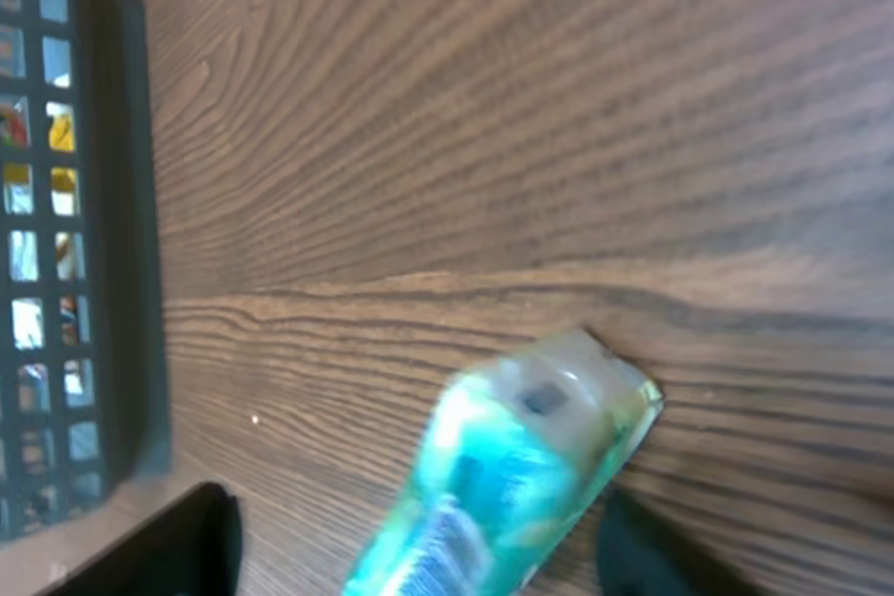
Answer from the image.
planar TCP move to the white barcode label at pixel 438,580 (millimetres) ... 6 right, 22 down
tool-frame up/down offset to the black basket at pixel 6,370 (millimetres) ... 87 down
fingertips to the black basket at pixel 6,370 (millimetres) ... 295
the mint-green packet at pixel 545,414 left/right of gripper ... right
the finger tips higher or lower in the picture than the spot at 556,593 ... higher
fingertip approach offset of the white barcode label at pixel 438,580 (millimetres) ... 5
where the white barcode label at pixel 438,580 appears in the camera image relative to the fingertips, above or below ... below
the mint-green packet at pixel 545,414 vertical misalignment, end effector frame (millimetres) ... 11 up
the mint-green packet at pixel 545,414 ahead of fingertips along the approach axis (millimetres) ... 13
